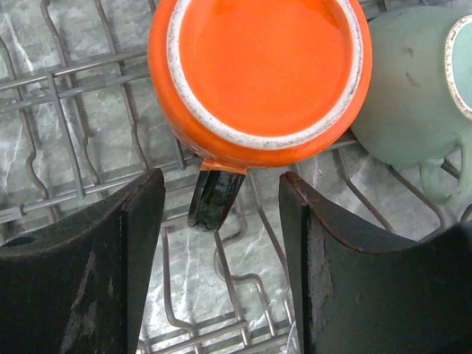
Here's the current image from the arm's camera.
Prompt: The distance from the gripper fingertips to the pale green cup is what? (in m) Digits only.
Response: 0.106

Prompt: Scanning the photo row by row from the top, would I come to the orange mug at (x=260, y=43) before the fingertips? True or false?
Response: true

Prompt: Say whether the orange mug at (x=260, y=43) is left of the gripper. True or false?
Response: false

